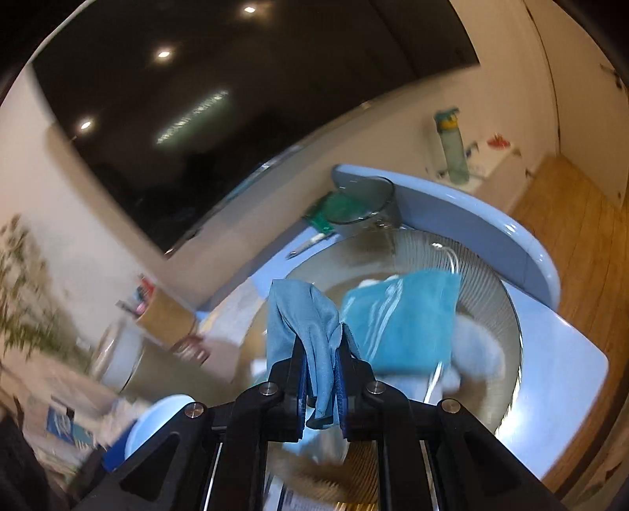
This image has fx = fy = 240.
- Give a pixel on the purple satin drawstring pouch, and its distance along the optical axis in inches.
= Can't see any purple satin drawstring pouch.
- Please give distance of pixel (237,330) from pixel (492,146). (in inches) Digits only.
= 40.7
- Give the depth of pixel (416,410) relative to the camera. (in inches) Digits only.
= 2.6
